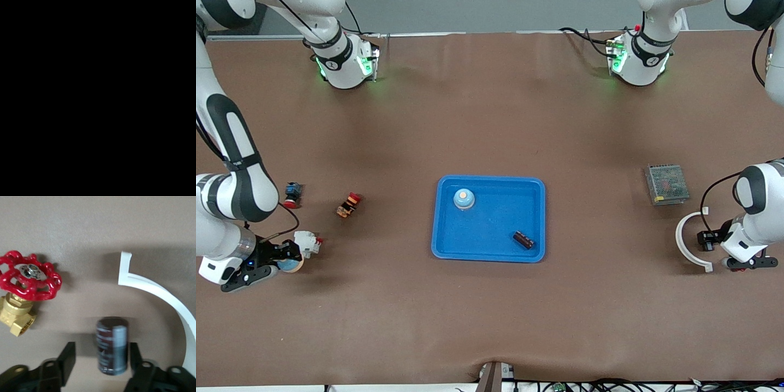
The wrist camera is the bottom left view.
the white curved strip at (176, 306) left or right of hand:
right
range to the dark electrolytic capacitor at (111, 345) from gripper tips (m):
0.04
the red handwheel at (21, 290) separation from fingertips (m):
0.10
